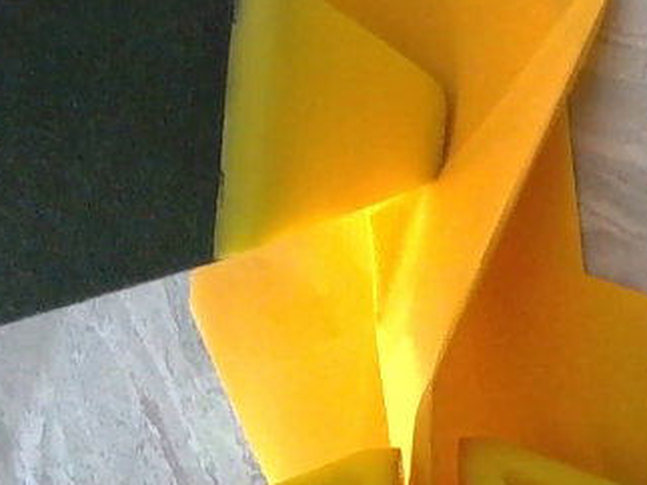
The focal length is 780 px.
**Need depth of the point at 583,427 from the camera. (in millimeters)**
~91 mm

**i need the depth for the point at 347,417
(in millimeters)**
~128 mm

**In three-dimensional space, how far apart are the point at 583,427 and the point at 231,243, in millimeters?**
~47 mm

